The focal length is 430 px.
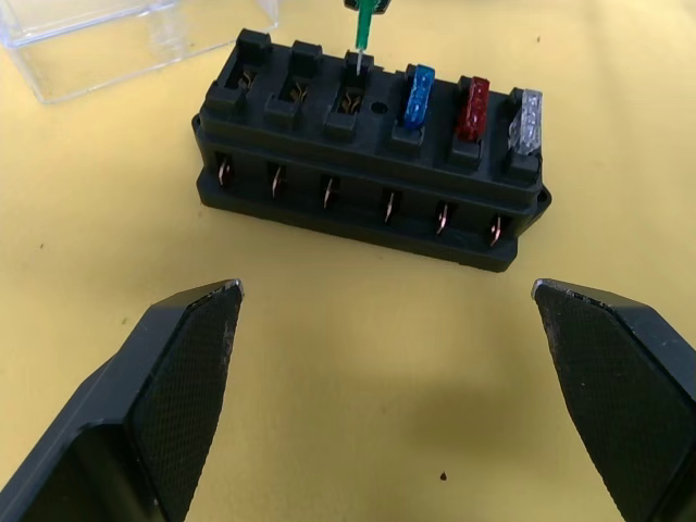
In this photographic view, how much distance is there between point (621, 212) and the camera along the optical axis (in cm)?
13.8

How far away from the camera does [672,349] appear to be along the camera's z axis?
2.56 inches

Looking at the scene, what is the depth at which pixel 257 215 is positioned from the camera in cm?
12.7

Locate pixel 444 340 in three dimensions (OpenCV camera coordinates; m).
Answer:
(0.026, 0.022, 0.113)

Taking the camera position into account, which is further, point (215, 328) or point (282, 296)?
point (282, 296)

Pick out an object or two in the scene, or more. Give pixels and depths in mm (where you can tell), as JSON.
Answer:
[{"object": "clear cover", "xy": [131, 38]}, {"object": "blue fuse", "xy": [418, 95], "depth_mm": 108}, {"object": "grey fuse", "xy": [525, 116], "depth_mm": 109}, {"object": "red fuse", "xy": [471, 106], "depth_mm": 108}]

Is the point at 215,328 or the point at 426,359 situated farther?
the point at 426,359

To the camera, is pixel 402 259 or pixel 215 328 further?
pixel 402 259

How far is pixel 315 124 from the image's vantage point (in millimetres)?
110

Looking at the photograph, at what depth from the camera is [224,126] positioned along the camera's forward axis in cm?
10.9

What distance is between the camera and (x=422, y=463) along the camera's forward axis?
99 mm

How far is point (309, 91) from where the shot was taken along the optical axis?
116 mm

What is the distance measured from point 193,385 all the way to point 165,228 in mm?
66

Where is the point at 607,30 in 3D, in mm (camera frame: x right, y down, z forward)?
(114, -99, 186)

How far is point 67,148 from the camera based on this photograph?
0.440ft

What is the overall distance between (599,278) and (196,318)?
112 mm

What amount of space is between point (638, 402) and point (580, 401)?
0.054ft

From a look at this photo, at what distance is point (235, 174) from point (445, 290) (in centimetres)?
6.8
